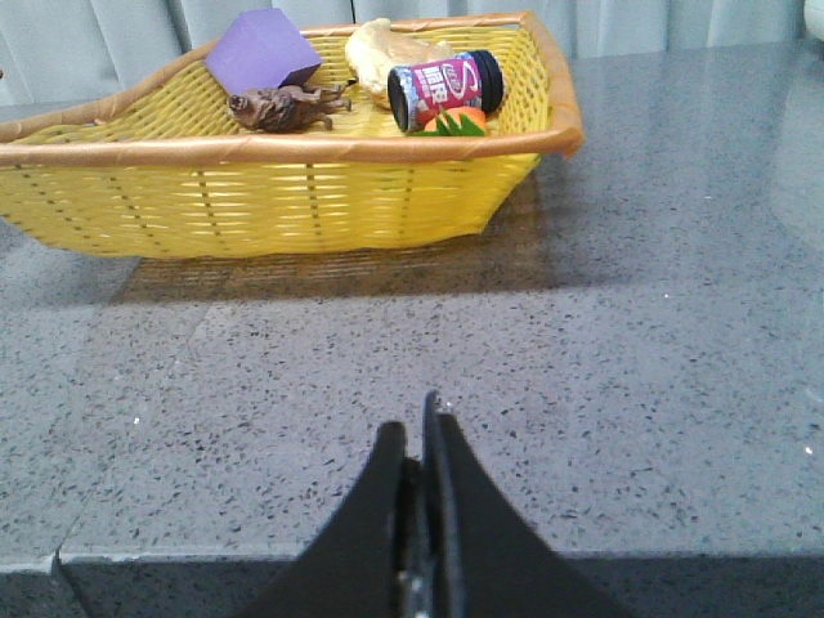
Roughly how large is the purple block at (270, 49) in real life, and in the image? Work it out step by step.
Actual size ≈ 8.2 cm
Endpoints: (226, 90), (296, 26)
Apparent size = √((296 - 226)² + (90 - 26)²) = 95 px
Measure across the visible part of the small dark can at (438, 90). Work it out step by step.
Actual size ≈ 8.6 cm
Endpoints: (391, 102), (502, 75)
Apparent size = √((502 - 391)² + (102 - 75)²) = 114 px
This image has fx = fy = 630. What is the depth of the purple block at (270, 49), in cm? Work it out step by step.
Distance = focal length × actual size / apparent size = 630 × 8.2 / 95 = 54.4 cm
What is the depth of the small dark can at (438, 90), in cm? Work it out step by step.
Distance = focal length × actual size / apparent size = 630 × 8.6 / 114 = 47.5 cm
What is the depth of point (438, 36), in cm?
57.6
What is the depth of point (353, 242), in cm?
30.1
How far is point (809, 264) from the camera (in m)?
0.290
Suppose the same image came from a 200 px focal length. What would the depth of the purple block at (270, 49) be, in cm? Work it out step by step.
Distance = focal length × actual size / apparent size = 200 × 8.2 / 95 = 17.3 cm
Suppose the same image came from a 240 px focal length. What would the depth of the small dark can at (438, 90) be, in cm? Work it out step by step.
Distance = focal length × actual size / apparent size = 240 × 8.6 / 114 = 18.1 cm
